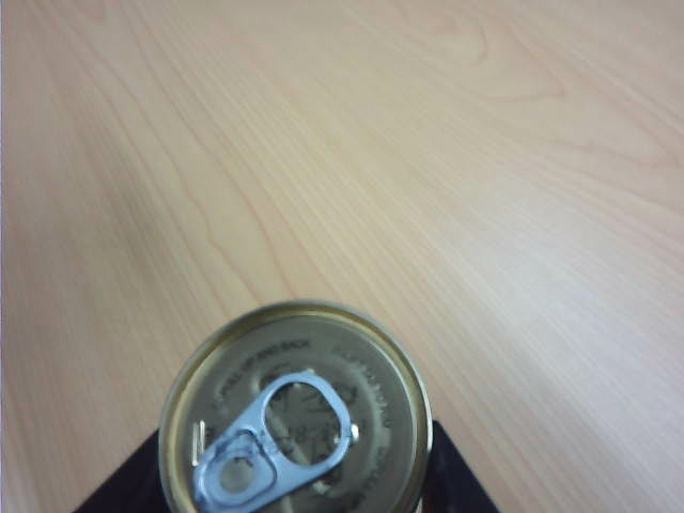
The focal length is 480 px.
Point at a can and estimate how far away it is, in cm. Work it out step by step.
Position in the image: (328, 341)
Edge pixels: (165, 406), (429, 406)
Apparent size = 429 - 165 = 264 px
Real size ≈ 5.3 cm
Depth = focal length * real size / apparent size = 480 * 5.3 / 264 = 9.6 cm
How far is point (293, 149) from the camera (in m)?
0.289
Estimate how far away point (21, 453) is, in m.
0.202
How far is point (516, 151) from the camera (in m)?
0.269
